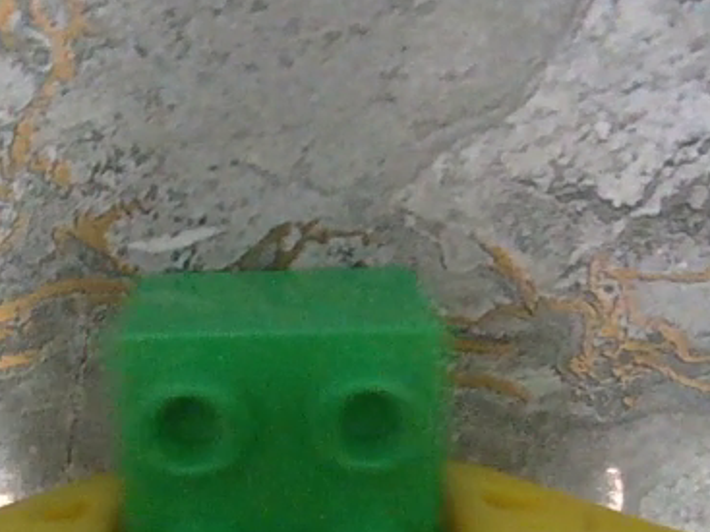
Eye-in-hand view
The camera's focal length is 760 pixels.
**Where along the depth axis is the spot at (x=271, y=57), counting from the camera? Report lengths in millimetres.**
The spot at (x=271, y=57) sits about 80 mm away.

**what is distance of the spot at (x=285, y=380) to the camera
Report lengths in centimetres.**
About 7 cm.

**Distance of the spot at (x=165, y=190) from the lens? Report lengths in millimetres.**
Around 83 mm.

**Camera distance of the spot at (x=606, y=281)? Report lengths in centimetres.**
I'd estimate 9 cm.

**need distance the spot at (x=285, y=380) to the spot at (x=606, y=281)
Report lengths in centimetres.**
Approximately 4 cm.

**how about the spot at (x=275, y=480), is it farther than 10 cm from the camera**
no

